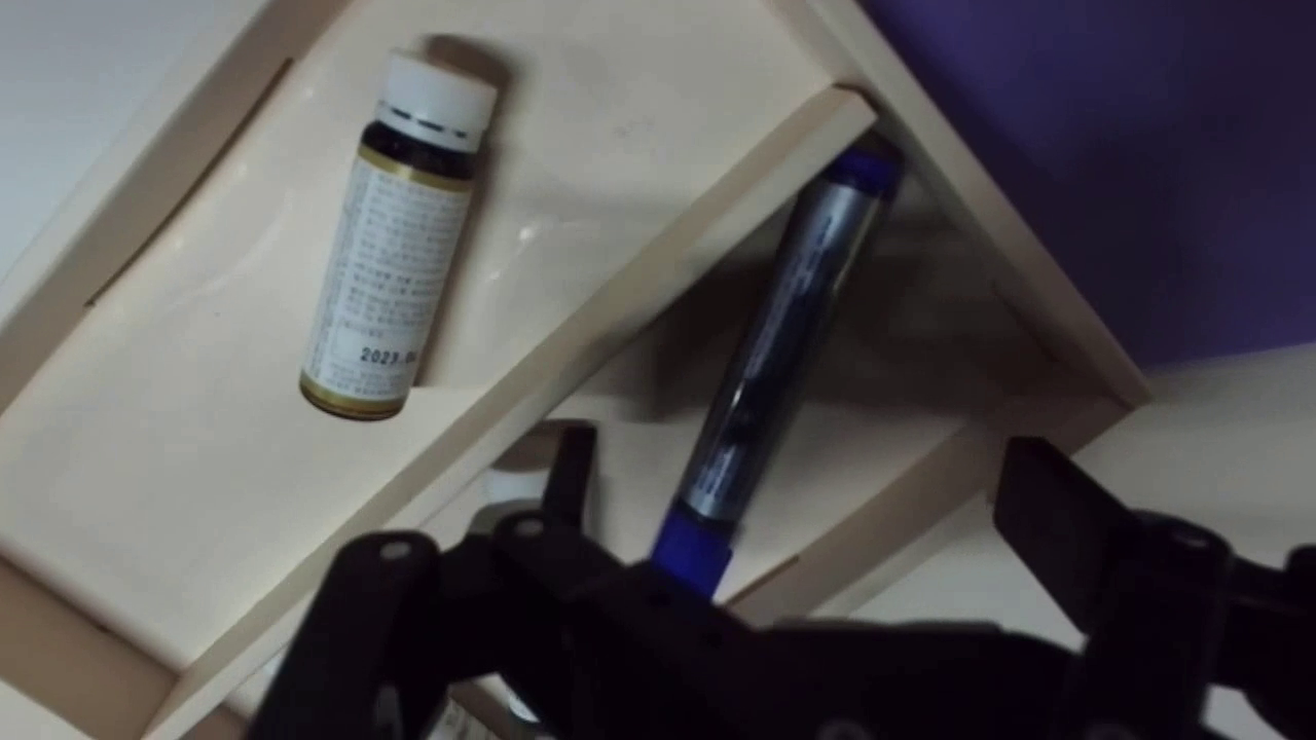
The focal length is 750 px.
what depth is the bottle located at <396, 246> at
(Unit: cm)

15.4 centimetres from the camera.

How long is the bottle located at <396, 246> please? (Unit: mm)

It measures roughly 77 millimetres.

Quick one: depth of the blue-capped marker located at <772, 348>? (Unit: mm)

Around 170 millimetres.

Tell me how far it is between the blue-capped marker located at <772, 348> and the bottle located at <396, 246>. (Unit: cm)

Just about 8.3 centimetres.

